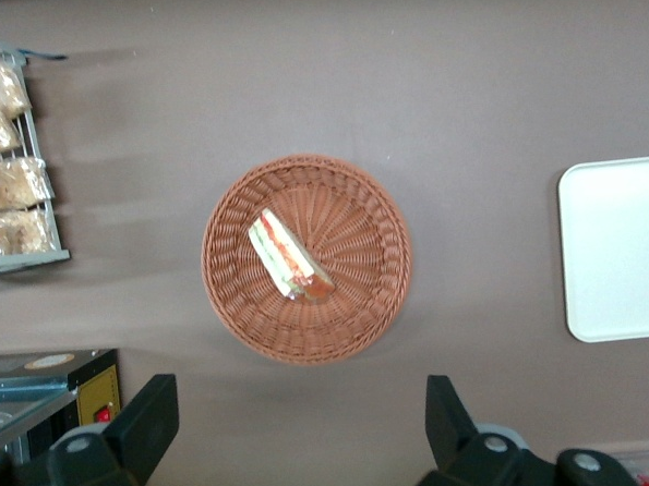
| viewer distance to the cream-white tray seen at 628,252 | 0.613 meters |
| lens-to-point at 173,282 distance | 0.657 meters |
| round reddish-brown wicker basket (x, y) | 230,295 |
